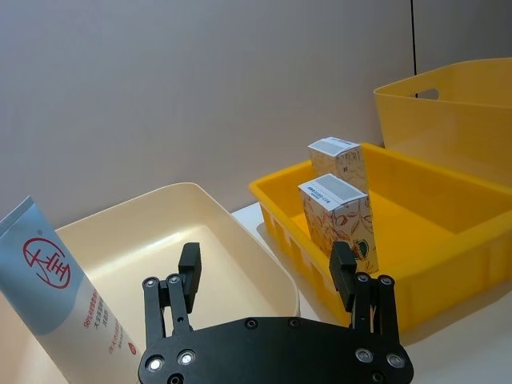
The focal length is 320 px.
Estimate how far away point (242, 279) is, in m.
0.348
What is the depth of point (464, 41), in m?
0.584
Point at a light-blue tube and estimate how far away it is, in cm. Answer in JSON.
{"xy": [56, 289], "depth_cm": 19.4}
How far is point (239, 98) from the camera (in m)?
0.462
